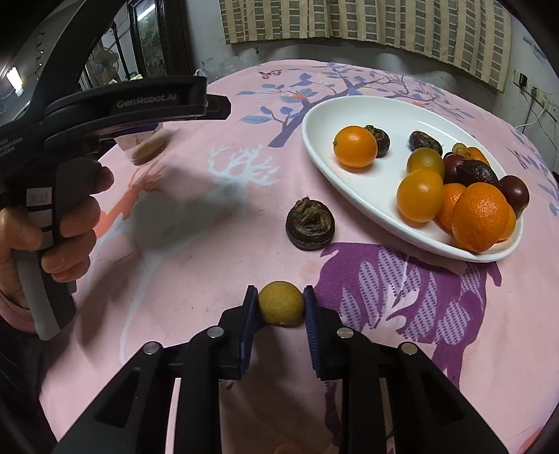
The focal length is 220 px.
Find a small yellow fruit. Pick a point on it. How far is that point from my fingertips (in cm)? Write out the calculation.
Where the fingertips would meet: at (282, 297), depth ≈ 12.9 cm
Small yellow fruit: at (280, 303), depth ≈ 11.0 cm
Ahead = object depth - fingertip depth = 11.0 - 12.9 = -1.9 cm
Right of the fingertips ≈ -0.1 cm
Down from the fingertips ≈ -0.2 cm
Total distance = sqrt(ahead^2 + right^2 + down^2) = sqrt((-1.9)^2 + (-0.1)^2 + (-0.2)^2) = 1.9 cm
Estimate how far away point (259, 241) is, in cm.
15.7
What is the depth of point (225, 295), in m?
0.135
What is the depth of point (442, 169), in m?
0.134
